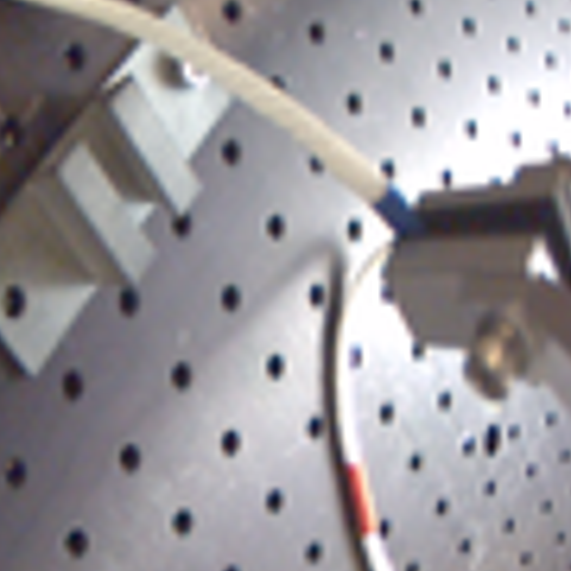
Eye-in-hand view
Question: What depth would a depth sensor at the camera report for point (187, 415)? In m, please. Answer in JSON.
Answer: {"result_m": 0.202}

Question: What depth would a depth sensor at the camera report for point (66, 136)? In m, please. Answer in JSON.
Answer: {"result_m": 0.174}

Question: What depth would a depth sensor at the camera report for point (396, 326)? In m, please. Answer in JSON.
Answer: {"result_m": 0.254}

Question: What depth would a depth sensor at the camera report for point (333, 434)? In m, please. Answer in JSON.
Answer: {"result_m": 0.237}

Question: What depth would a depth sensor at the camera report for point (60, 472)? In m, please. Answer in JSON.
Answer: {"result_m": 0.177}

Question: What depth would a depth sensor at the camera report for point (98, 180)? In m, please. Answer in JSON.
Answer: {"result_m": 0.154}

